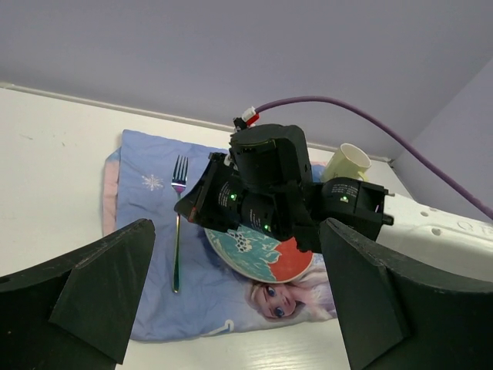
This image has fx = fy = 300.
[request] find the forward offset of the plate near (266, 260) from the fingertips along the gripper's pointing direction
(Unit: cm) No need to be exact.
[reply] Roughly 15 centimeters
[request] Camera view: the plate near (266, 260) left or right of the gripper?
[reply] Right
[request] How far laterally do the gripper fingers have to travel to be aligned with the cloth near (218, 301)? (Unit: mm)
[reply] 38 millimeters left
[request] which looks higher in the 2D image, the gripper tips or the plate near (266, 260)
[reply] The gripper tips
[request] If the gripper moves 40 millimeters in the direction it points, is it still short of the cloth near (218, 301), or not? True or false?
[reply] True
